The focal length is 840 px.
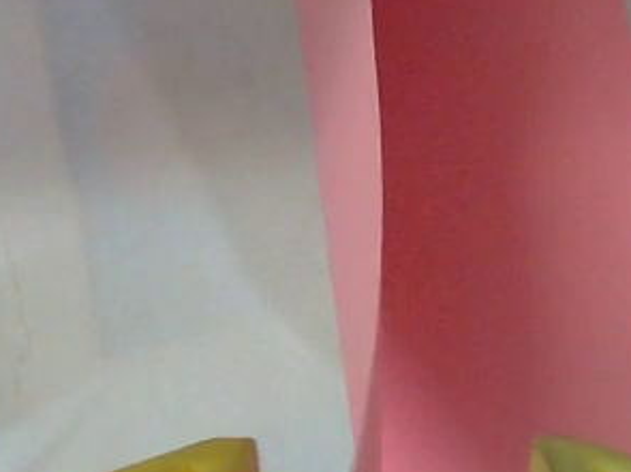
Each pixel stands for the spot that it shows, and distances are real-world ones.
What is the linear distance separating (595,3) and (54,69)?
321 millimetres

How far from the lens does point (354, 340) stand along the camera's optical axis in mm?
243

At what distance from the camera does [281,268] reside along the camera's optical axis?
0.884 ft

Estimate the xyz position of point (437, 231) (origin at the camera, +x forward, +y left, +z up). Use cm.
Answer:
(20.4, -3.0, 0.1)

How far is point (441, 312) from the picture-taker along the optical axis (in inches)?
8.22

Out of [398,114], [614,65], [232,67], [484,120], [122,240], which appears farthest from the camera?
[122,240]

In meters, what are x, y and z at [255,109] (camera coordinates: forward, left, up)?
(0.264, 0.018, 0.040)

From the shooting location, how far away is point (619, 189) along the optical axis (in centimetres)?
15.7

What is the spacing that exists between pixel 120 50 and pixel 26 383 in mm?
315

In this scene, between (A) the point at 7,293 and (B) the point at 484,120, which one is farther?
(A) the point at 7,293

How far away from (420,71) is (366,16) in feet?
0.079

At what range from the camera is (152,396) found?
387 millimetres

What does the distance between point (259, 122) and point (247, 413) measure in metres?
0.110

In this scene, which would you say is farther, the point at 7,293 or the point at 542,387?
the point at 7,293

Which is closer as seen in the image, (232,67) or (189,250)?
(232,67)

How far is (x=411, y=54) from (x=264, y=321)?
0.120 meters

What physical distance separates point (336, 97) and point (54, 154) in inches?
10.01

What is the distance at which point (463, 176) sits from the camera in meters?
0.192

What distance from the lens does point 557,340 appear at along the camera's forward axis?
0.585 ft

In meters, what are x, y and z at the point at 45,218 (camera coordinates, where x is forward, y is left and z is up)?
(0.475, 0.147, 0.010)

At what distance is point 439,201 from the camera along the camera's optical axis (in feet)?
0.660

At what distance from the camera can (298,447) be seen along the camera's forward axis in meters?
0.284

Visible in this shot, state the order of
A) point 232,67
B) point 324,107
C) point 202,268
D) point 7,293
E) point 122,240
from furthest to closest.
point 7,293, point 122,240, point 202,268, point 232,67, point 324,107
